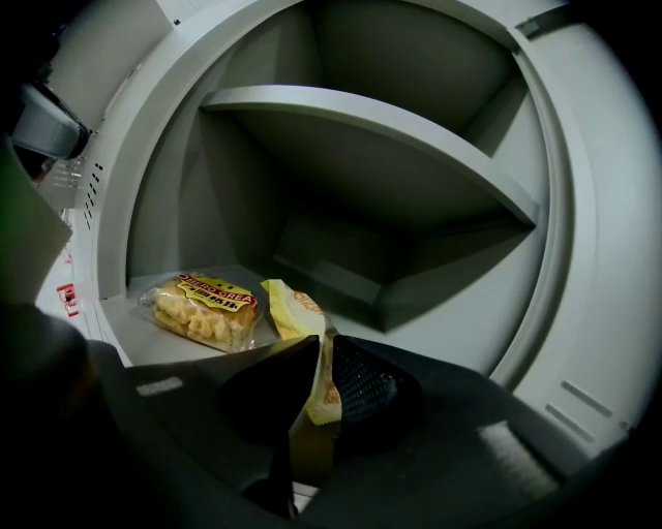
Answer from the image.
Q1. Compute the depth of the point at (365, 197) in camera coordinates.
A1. 9.5 in.

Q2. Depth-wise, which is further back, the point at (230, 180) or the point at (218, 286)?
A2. The point at (230, 180).

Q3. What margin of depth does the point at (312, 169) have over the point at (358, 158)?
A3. 3.0 in.

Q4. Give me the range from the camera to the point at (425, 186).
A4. 5.3 in.

